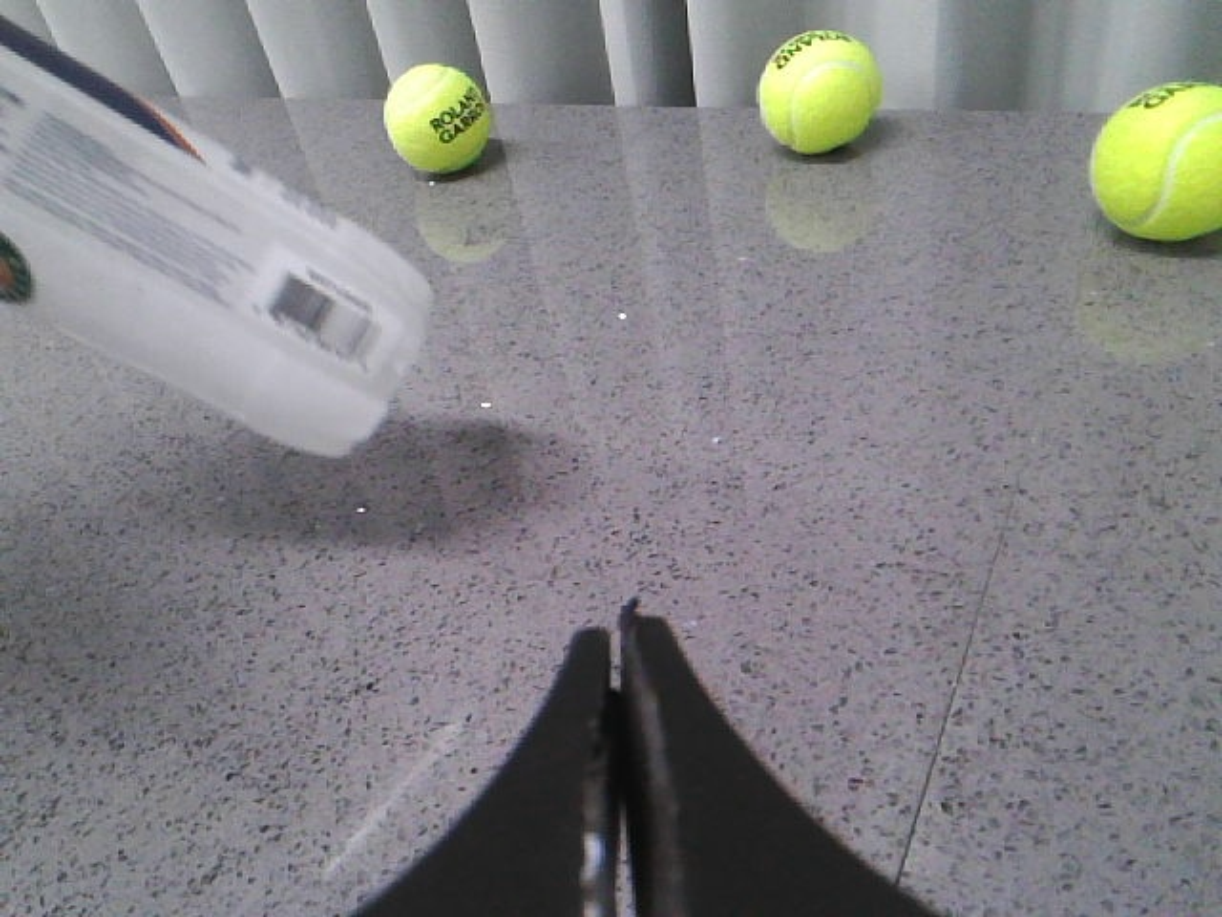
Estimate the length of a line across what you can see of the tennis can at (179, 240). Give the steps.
Actual size ~ 6.9 cm
Edges: (112, 355), (230, 154)
Size in the image = sqrt((230 - 112)**2 + (355 - 154)**2) = 233 px
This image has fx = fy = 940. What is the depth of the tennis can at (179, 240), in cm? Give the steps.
Depth = focal length * actual size / size in the image = 940 * 6.9 / 233 = 27.8 cm
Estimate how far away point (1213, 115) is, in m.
0.386
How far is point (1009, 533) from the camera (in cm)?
30.7
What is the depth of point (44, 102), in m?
0.252
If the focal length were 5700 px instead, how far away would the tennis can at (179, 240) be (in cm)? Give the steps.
Depth = focal length * actual size / size in the image = 5700 * 6.9 / 233 = 168.8 cm
